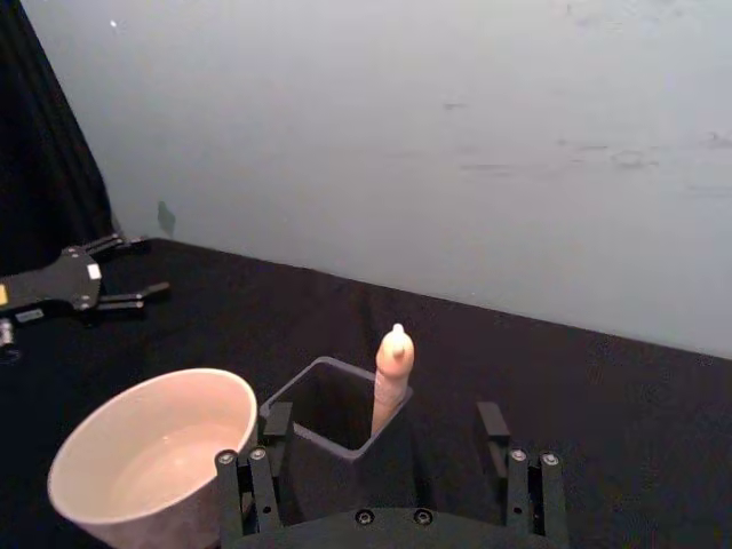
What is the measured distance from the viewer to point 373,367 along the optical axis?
0.441 meters

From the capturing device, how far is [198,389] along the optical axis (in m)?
0.353

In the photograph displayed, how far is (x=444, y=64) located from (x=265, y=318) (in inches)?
13.64

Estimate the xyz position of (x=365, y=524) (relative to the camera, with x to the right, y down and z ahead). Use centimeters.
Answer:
(0.0, 5.4, 9.7)

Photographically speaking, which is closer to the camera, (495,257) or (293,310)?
(495,257)

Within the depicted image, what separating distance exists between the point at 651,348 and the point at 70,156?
102.8 centimetres

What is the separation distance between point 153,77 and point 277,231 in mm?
307

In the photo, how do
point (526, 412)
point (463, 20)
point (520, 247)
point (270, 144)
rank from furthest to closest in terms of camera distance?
point (270, 144), point (520, 247), point (463, 20), point (526, 412)

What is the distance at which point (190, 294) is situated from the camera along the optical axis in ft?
2.132

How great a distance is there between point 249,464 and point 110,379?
1.418 ft

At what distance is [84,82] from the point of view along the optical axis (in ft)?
2.674

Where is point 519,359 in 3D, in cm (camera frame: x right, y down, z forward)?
(14.5, 7.9, 41.9)

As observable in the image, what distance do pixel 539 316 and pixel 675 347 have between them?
12.4 centimetres

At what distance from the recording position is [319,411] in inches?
10.49

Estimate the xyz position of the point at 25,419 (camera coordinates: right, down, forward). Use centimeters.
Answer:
(-33.5, 14.3, 44.2)

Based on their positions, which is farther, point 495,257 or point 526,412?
point 495,257

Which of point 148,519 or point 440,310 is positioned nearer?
point 148,519

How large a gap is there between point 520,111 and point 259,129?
0.352 metres

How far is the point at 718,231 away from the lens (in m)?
0.355

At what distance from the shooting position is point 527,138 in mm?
409

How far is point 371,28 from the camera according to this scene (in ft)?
1.471

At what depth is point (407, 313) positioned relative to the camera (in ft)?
1.686

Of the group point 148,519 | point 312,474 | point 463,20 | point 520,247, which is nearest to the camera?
point 312,474
